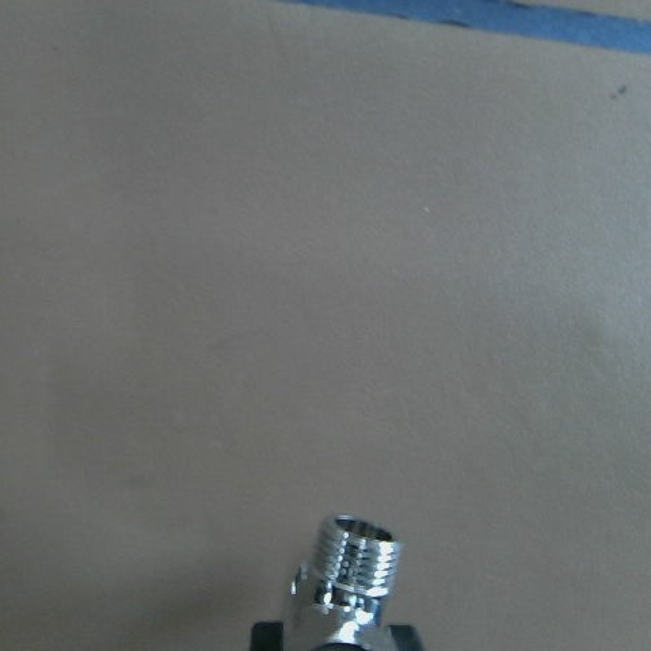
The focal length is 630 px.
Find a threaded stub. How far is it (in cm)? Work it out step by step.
Position in the image: (354, 552)
Edge pixels: (318, 542), (396, 568)
Size in pixels = √((396 − 318)² + (568 − 542)²) = 82 px
Real size ≈ 1.9 cm
Distance = focal length × real size ÷ size in pixels = 630 × 1.9 ÷ 82 = 14.6 cm
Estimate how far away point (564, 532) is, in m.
0.189
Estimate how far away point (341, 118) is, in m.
0.187
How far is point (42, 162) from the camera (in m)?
0.187
